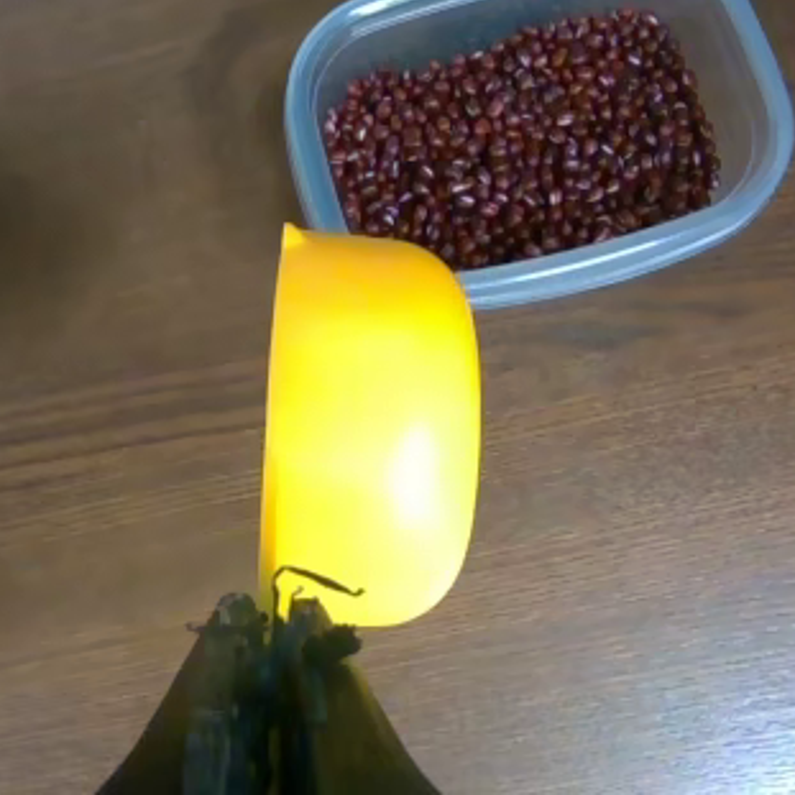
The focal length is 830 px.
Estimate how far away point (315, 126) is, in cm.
28.7
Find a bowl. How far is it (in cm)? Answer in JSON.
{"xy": [443, 14], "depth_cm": 30.0}
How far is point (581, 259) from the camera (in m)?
0.263
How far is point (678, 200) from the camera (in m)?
0.293
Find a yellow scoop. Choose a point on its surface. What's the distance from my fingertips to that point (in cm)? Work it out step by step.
Where the fingertips would meet: at (277, 638), depth ≈ 9.5 cm
Yellow scoop: at (374, 351), depth ≈ 10.0 cm
Forward = object depth - fingertip depth = 10.0 - 9.5 = 0.5 cm
Right of the fingertips ≈ 1.2 cm
Down from the fingertips ≈ -3.3 cm
Straight-line distance = √(forward² + right² + down²) = √(0.5² + 1.2² + (-3.3)²) = 3.5 cm
